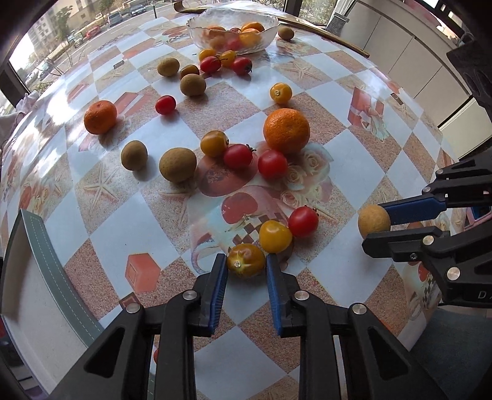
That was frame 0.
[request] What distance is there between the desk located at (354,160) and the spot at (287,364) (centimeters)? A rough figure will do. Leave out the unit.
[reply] 19
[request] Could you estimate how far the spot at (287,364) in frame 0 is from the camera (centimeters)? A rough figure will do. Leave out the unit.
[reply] 11
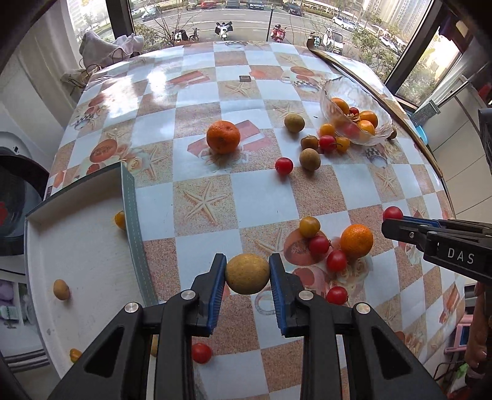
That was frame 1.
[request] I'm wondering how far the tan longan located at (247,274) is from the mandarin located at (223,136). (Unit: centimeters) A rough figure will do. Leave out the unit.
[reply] 14
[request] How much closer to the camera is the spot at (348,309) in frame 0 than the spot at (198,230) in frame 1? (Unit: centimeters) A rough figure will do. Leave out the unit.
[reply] 12
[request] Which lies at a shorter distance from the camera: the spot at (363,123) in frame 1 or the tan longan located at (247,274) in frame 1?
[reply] tan longan located at (247,274) in frame 1
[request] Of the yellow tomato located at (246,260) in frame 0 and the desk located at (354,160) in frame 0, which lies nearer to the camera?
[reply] yellow tomato
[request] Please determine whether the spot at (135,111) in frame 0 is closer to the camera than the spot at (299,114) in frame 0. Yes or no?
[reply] no
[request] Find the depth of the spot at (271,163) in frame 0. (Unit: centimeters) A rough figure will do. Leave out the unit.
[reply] 13
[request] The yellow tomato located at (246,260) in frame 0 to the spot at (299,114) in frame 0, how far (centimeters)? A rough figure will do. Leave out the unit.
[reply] 11
